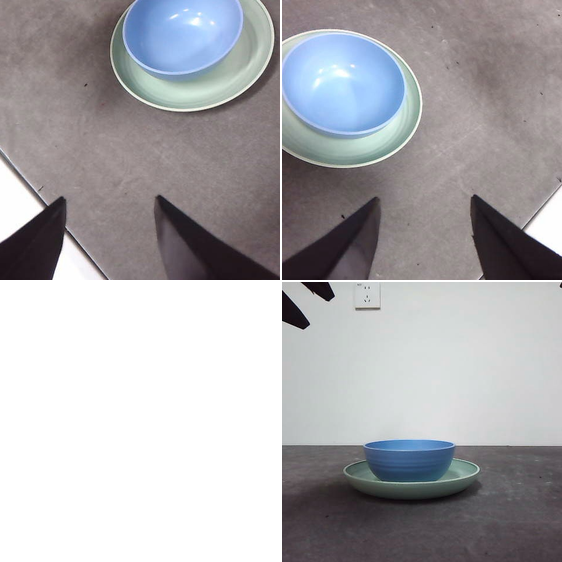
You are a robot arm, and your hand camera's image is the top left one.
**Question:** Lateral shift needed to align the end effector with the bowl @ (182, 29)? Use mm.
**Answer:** With respect to the gripper tips, the lateral displacement of the bowl @ (182, 29) is 100 millimeters to the right.

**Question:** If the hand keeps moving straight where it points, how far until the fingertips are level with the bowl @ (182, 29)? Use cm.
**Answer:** The forward offset of the bowl @ (182, 29) from the gripper's fingertips along the approach axis is 30 centimeters.

